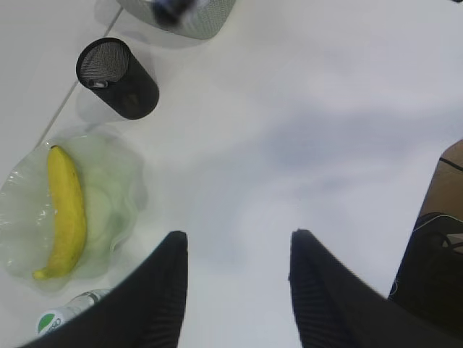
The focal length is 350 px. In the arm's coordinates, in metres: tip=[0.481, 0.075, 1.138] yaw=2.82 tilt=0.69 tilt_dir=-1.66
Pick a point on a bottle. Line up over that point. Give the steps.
Bottle: pixel (53, 318)
Spot straight below the gripper: (287, 267)
Gap right in the picture ≈ -0.204 m
Gap up in the picture ≈ -0.046 m
Picture right, in the arm's axes = (cos(yaw), sin(yaw)) = (cos(2.82), sin(2.82)) = (-0.949, 0.316)
Picture up, in the arm's axes = (-sin(yaw), cos(yaw)) = (-0.316, -0.949)
Move = gap right × picture right + gap up × picture up = -0.204 × (-0.949, 0.316) + (-0.046) × (-0.316, -0.949) = (0.208, -0.021) m
New position = tip + move = (0.481, 0.075) + (0.208, -0.021) = (0.689, 0.054) m
Length of the move = √(0.208² + (-0.021)²) = 0.209 m
Lined up before moving (within 0.02 m)? 0.209 ≥ 0.02, so no
